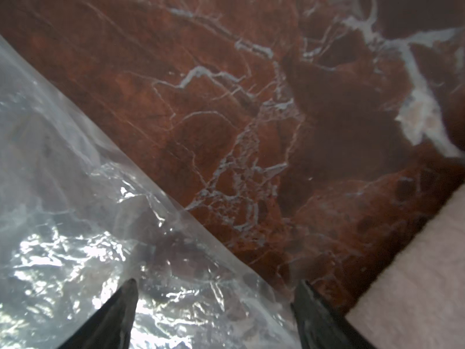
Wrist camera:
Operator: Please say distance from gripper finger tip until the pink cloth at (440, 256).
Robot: 9.1 cm
